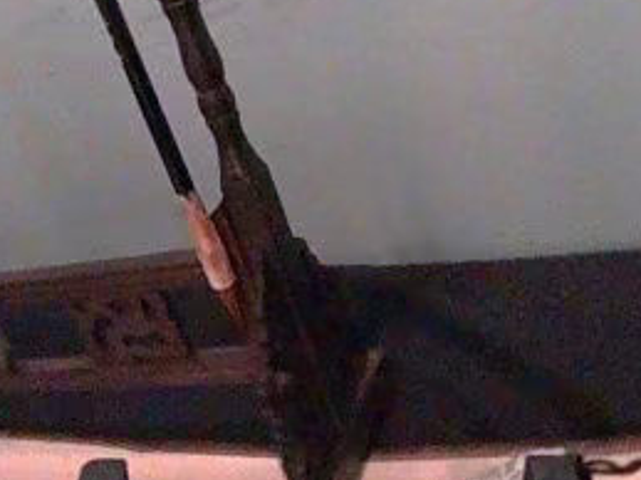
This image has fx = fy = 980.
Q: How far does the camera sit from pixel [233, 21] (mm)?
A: It's roughly 480 mm from the lens.
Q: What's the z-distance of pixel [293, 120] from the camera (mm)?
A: Around 500 mm.
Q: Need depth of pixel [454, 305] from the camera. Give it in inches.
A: Looks like 18.1 in.
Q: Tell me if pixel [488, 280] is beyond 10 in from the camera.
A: Yes
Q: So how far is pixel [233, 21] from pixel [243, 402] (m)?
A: My estimate is 0.186 m.
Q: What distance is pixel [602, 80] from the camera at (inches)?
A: Depth: 16.9 in.
